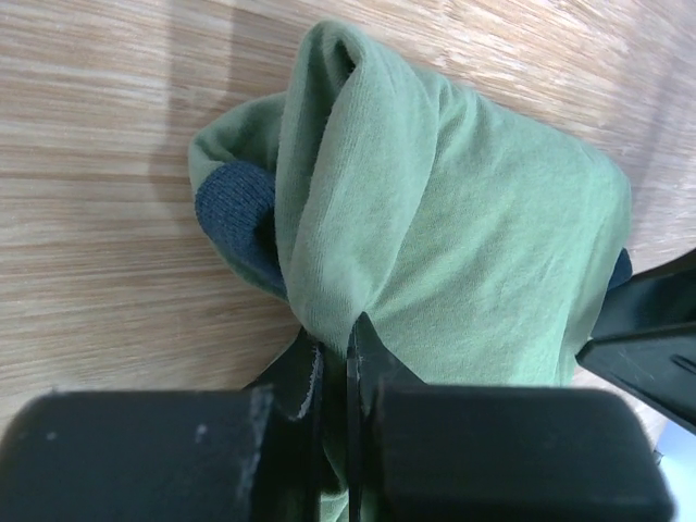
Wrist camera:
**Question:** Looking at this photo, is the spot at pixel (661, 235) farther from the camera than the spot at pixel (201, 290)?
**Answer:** Yes.

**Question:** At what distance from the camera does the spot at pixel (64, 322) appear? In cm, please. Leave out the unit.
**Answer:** 10.6

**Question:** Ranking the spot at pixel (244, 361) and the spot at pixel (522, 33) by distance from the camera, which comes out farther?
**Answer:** spot at pixel (522, 33)

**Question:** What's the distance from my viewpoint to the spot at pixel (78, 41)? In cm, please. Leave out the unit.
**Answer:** 8.9

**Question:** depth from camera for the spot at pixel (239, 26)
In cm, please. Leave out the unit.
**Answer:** 10.6

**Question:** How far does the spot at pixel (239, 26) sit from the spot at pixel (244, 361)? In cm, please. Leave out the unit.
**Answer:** 9.9

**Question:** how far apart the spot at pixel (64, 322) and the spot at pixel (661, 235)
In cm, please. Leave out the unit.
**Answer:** 39.2

